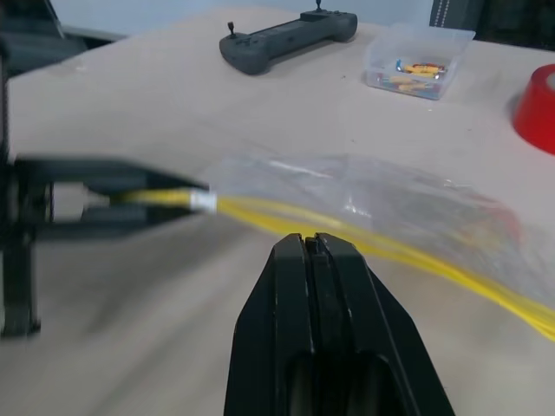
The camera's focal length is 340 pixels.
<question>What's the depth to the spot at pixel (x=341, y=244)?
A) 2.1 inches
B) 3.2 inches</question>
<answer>B</answer>
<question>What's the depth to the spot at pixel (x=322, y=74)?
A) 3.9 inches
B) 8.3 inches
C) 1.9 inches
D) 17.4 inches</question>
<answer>D</answer>
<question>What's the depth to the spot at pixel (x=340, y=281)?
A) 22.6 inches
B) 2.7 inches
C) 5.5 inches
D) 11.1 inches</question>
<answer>B</answer>
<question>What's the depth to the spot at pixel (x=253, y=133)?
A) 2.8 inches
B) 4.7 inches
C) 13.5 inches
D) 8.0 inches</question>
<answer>C</answer>
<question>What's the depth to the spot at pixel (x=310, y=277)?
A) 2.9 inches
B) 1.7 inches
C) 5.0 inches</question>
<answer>A</answer>
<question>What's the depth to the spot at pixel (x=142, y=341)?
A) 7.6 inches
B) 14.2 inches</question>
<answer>A</answer>
